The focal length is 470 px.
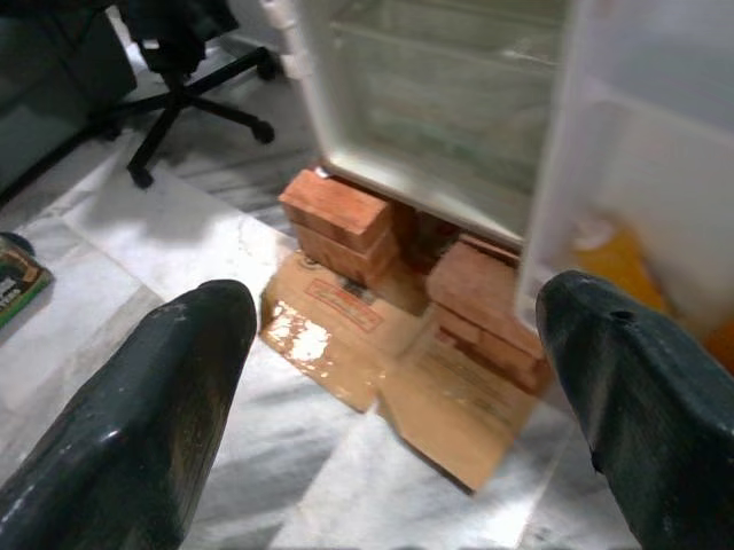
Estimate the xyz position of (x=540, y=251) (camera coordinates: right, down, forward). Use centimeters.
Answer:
(16.7, -2.4, 45.8)

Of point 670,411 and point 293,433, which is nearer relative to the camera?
point 670,411

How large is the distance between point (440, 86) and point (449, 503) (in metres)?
0.61

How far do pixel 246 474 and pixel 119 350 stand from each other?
2.609ft

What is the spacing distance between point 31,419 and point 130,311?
0.27m

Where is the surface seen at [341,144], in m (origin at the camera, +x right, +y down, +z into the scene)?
(-0.053, -0.228, 0.807)

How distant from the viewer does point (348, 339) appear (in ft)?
2.85

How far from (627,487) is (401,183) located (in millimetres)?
707

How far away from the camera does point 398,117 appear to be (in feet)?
2.46

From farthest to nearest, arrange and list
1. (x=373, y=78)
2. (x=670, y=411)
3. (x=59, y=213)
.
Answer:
(x=59, y=213), (x=373, y=78), (x=670, y=411)

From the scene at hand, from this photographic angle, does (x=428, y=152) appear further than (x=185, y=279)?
No

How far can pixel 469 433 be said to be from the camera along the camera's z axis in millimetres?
727

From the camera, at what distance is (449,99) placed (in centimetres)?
65.2

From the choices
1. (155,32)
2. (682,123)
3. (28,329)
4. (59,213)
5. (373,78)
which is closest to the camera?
(682,123)

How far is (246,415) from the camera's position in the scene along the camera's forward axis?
829 millimetres

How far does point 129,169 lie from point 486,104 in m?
0.94

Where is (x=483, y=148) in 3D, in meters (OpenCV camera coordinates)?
(0.165, -0.188, 0.684)

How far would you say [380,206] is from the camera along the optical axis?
0.79 meters

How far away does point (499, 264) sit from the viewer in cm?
68.6

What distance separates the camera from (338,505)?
72.2 cm

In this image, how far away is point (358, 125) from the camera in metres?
0.81

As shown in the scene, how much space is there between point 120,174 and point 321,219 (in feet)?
2.52
